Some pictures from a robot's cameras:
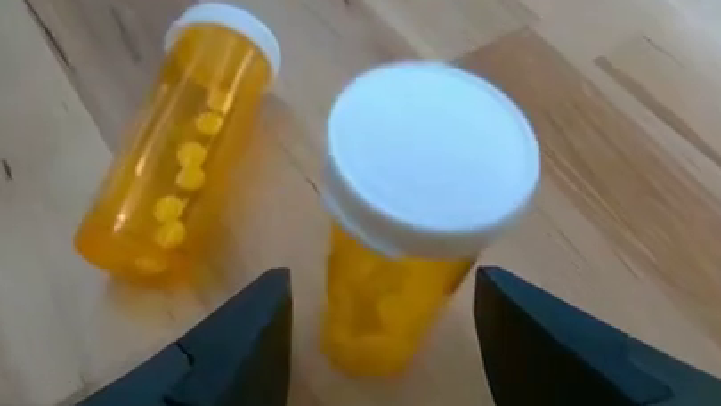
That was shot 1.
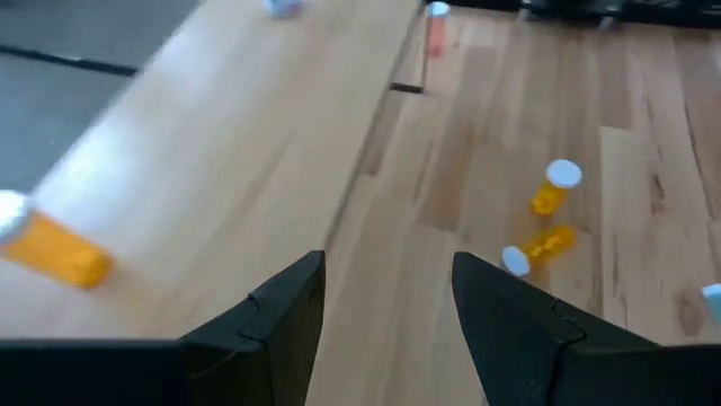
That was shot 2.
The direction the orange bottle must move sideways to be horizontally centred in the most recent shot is right.
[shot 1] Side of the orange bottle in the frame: left.
